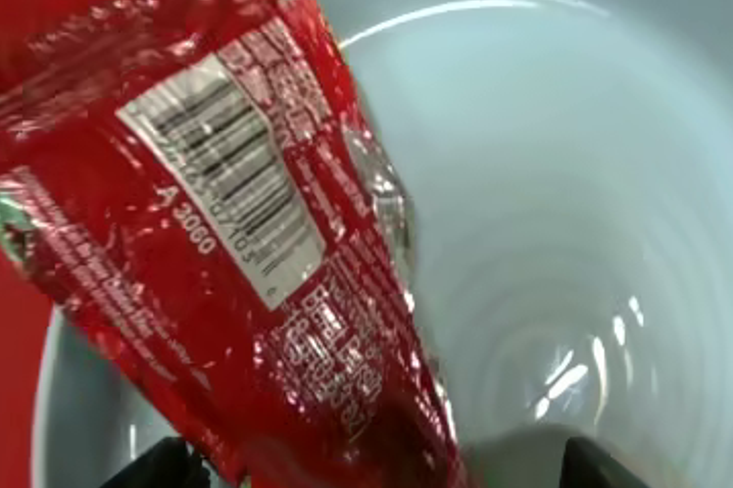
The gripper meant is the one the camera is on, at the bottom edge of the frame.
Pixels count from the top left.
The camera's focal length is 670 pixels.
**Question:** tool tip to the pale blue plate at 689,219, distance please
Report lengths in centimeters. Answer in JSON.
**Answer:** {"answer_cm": 10.1}

